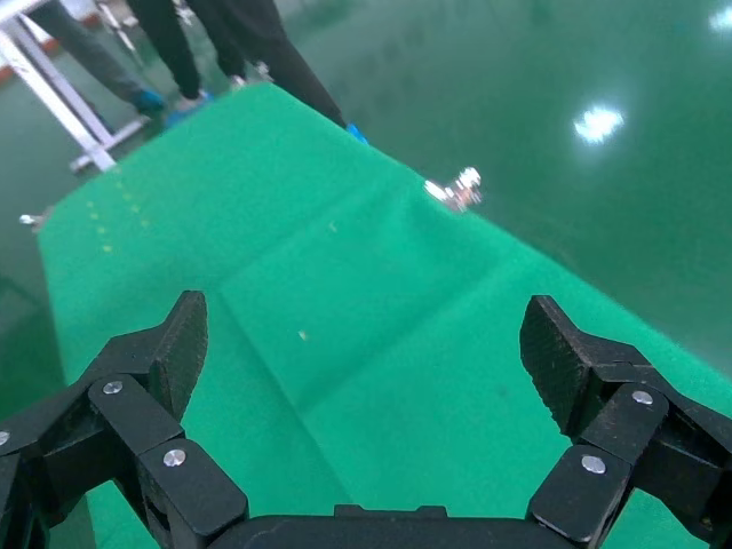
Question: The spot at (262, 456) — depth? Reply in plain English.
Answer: Its depth is about 1.8 ft.

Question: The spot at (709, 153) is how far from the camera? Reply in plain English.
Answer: Roughly 5.1 ft.

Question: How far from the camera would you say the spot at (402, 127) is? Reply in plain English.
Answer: 7.0 ft from the camera.

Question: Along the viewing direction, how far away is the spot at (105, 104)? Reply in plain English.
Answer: I'd estimate 10.3 ft.

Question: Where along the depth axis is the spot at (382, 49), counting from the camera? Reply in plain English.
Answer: Somewhere near 8.3 ft.

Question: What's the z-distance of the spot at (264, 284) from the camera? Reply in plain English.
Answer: Close to 2.3 ft.

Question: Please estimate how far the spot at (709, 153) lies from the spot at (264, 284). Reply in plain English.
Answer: I'd say 5.0 ft.

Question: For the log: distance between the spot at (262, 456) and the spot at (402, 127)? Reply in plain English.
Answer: approx 5.9 ft

